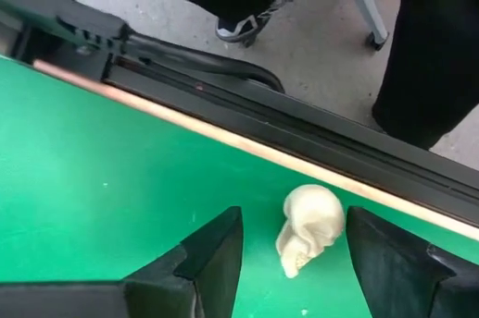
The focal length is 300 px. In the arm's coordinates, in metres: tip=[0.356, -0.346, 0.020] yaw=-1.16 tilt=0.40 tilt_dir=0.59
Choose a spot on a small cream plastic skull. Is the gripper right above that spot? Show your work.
Small cream plastic skull: pixel (312, 223)
Where the gripper would land: (294, 221)
Error right in the picture ≈ 0.006 m
Error up in the picture ≈ 0.001 m
Picture right, in the arm's axes = (cos(yaw), sin(yaw)) = (cos(-1.16), sin(-1.16)) = (0.399, -0.917)
Picture up, in the arm's axes = (-sin(yaw), cos(yaw)) = (0.917, 0.399)
Move = error right * picture right + error up * picture up = 0.006 * (0.399, -0.917) + 0.001 * (0.917, 0.399) = (0.003, -0.005) m
Goal = tip + move = (0.356, -0.346) + (0.003, -0.005) = (0.359, -0.351) m
Length of the move = sqrt(0.003^2 + (-0.005)^2) = 0.006 m
Lined up (within 0.02 m)? 0.006 < 0.02, so yes
